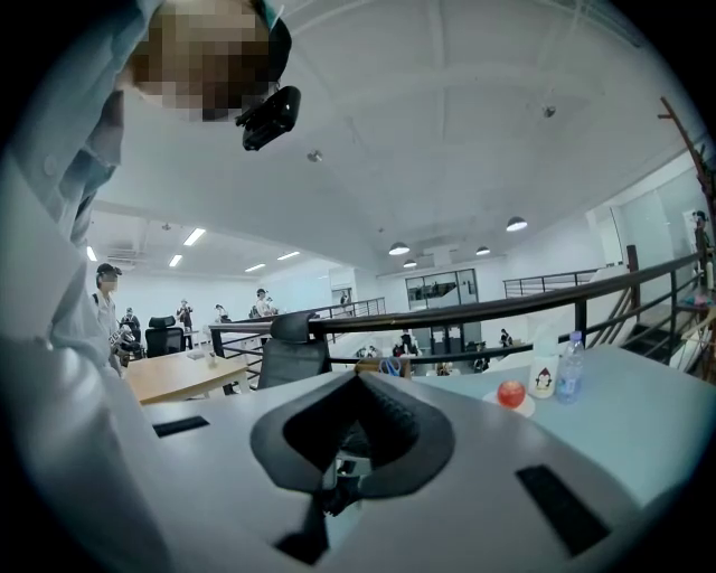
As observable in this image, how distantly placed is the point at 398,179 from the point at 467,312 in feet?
11.733

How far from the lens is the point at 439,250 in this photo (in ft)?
20.100

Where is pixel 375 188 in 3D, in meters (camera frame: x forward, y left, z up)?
(3.447, -0.336, 2.202)

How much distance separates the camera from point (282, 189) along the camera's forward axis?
2.540 metres

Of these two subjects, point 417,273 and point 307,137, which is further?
point 417,273

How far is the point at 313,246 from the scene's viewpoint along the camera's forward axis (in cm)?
334.1

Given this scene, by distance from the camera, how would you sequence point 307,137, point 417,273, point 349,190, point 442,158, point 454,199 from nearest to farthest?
1. point 307,137
2. point 442,158
3. point 349,190
4. point 454,199
5. point 417,273

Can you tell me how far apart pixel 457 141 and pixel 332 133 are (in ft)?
7.074

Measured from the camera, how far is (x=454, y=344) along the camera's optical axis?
7.287 meters

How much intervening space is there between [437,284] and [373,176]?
5.167m

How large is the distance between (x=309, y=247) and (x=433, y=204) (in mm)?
3522

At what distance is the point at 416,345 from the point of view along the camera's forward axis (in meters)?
7.922

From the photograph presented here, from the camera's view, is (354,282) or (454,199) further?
(354,282)

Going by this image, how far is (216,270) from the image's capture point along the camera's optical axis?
5.239 m

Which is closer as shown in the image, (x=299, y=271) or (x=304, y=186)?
(x=304, y=186)

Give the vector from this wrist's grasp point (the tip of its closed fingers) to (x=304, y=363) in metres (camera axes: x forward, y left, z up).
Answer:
(0.633, 0.258, -0.312)

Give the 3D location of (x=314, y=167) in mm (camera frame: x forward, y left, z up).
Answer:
(2641, 830, 2184)

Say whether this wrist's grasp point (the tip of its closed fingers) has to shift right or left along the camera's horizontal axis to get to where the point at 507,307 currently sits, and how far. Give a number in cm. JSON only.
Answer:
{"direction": "right", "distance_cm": 63.3}

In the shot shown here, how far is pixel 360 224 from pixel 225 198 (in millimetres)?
3731

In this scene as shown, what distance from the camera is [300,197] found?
2925mm

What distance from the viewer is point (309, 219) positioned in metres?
3.182

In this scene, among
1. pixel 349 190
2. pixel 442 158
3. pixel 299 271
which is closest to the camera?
pixel 442 158

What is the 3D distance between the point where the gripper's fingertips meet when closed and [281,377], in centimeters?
91.7

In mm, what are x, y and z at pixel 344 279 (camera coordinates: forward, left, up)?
(5742, 562, 257)

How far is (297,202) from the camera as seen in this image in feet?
9.419

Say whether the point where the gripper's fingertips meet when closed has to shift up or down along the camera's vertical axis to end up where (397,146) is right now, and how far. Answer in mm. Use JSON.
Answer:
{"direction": "up", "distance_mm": 2505}

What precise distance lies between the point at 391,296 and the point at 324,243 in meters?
4.488
